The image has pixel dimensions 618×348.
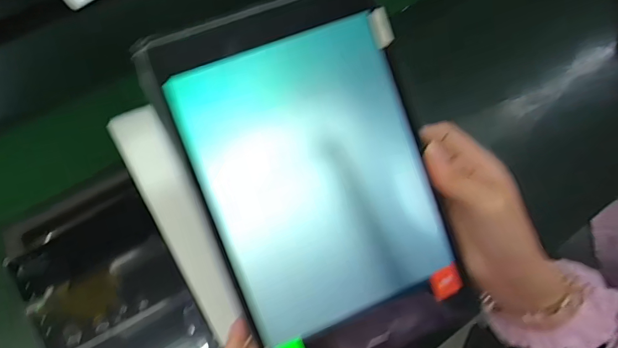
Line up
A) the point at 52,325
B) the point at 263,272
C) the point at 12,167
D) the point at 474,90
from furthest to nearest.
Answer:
the point at 474,90 > the point at 12,167 > the point at 52,325 > the point at 263,272

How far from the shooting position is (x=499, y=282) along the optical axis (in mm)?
303

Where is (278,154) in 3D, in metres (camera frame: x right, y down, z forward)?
(-0.022, -0.014, 0.275)

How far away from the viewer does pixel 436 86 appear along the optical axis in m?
1.06

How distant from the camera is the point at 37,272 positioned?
0.38m

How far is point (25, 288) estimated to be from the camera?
37.0 centimetres

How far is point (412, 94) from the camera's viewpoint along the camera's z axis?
3.746 feet

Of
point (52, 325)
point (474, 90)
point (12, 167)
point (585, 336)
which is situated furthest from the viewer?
point (474, 90)

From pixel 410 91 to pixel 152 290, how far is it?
93.4 cm

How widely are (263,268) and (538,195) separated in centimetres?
96.4

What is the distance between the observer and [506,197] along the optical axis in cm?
28.5

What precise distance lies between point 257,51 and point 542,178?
3.076 ft

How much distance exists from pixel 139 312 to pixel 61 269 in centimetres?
9.9

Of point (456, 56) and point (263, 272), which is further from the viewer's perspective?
point (456, 56)

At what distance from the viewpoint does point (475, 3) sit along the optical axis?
85.9 cm

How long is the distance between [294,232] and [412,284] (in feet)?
0.30

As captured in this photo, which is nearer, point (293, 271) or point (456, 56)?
point (293, 271)

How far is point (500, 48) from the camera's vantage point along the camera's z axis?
2.673ft

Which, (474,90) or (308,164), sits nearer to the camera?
(308,164)

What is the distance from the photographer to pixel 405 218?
296 millimetres

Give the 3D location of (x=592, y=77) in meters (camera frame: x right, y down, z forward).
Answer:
(0.484, -0.167, 0.775)

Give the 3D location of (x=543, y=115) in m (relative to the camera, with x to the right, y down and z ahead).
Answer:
(0.440, -0.110, 0.839)

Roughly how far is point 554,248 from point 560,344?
1.01m
